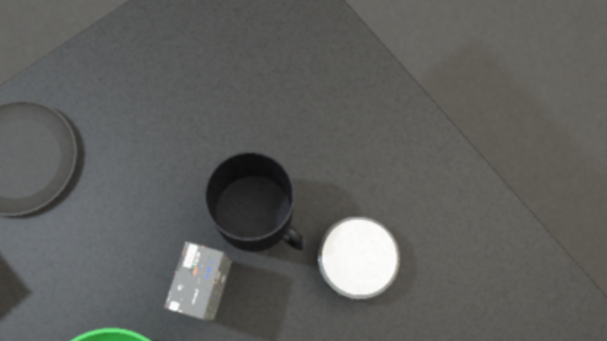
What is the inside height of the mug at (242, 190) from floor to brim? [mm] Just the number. 102
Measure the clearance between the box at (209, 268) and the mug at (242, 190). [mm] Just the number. 15
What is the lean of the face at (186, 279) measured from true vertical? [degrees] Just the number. 90
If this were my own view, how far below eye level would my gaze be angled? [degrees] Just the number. 77
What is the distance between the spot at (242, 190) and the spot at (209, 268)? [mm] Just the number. 139
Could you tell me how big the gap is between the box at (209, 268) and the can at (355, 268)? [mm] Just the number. 92
